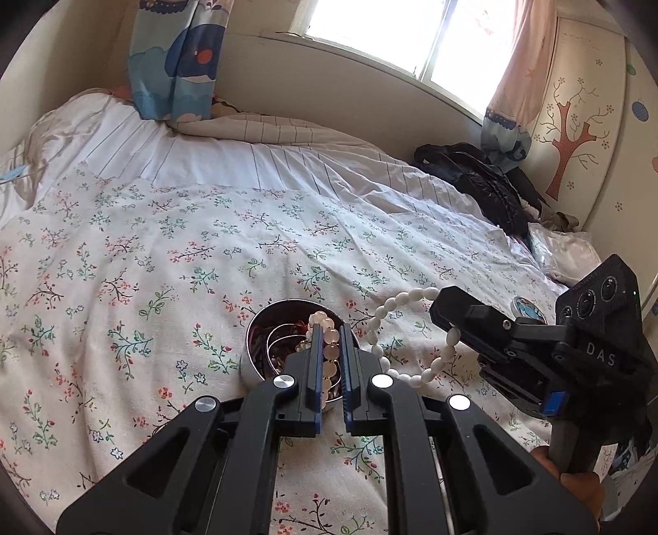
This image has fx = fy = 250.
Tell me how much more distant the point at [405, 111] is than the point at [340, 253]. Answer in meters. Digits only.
0.592

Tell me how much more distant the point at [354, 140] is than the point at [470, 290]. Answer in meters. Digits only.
0.468

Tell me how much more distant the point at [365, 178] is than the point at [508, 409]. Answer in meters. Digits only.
0.441

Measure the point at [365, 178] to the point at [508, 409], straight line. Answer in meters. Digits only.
0.623

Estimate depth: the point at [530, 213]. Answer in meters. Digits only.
0.955

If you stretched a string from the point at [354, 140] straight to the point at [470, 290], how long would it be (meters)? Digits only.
0.702

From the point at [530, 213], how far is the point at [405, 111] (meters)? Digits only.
0.802

